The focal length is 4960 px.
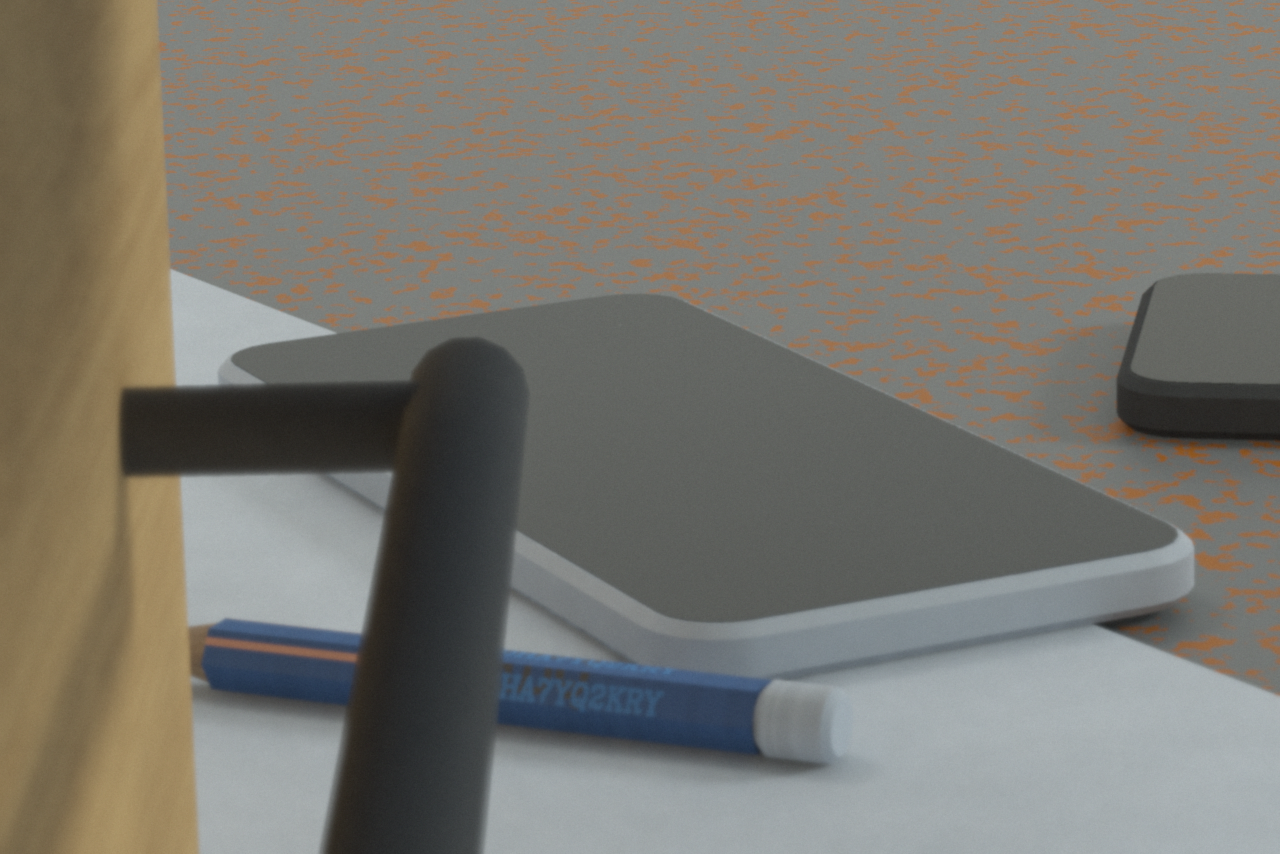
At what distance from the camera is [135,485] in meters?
0.445

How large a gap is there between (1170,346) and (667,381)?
0.076 meters

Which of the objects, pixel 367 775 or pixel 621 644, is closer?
pixel 367 775

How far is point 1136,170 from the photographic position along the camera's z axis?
34.58 inches

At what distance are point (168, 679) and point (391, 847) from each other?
15.4 cm

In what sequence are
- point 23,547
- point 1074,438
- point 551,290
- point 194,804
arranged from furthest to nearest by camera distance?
point 551,290
point 1074,438
point 194,804
point 23,547

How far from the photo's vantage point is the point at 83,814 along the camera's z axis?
403mm

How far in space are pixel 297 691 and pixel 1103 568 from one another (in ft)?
0.336

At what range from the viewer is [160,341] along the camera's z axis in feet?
1.539

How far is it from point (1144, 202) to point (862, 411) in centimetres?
17.7

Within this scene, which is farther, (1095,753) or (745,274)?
(745,274)

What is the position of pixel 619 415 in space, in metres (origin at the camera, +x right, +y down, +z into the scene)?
(-0.003, -0.002, 0.691)

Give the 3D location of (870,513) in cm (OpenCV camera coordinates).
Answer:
(3.0, 1.1, 64.2)

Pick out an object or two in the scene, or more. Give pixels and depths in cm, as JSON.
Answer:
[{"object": "pencil", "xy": [552, 692], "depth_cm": 58.2}]

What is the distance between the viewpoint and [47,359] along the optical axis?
38.7 cm

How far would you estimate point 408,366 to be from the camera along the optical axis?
0.720 metres

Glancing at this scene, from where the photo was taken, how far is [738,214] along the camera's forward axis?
852 mm

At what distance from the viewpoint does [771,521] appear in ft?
2.097
